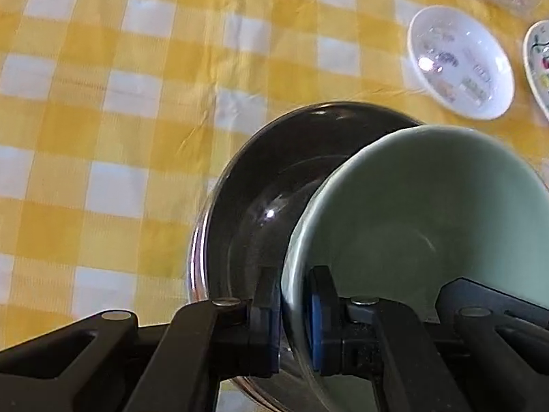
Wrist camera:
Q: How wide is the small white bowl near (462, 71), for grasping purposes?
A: 10 cm
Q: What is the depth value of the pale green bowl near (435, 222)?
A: Around 18 cm.
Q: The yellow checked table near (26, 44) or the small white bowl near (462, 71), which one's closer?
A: The yellow checked table is closest.
